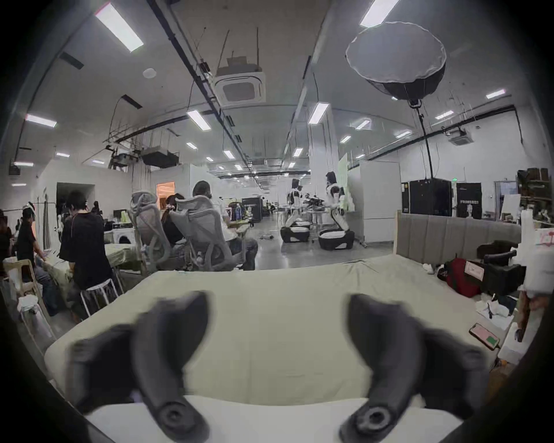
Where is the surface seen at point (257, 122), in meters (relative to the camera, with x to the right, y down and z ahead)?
(-0.879, -4.362, 6.316)

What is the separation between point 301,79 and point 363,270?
5.48m

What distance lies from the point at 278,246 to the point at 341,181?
221.7 cm

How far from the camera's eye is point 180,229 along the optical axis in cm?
125.6

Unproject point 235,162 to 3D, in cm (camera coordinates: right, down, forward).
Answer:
(-211.7, -300.1, 776.6)

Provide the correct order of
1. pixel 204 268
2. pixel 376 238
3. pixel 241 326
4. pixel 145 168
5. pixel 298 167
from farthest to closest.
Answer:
pixel 298 167 > pixel 145 168 > pixel 376 238 > pixel 204 268 > pixel 241 326

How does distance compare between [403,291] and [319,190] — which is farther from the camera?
[319,190]

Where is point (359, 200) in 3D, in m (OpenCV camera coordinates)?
(1.756, -0.466, 3.224)

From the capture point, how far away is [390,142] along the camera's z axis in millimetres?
6393

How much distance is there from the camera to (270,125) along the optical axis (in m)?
6.42

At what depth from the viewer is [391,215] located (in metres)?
2.94

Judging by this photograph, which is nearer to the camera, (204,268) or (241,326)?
(241,326)

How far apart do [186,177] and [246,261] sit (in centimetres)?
584.2

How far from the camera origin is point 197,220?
3.793 feet

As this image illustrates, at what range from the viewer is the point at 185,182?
19.602 feet

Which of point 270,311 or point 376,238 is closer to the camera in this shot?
point 270,311

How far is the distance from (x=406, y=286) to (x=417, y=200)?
405.1cm

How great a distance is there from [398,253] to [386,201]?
230.2 cm

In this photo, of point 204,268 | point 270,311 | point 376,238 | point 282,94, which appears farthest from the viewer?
point 282,94

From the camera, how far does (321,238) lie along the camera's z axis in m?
3.12

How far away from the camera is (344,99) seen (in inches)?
184.44

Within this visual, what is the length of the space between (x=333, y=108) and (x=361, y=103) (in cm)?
125.4

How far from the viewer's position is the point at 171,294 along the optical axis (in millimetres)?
740
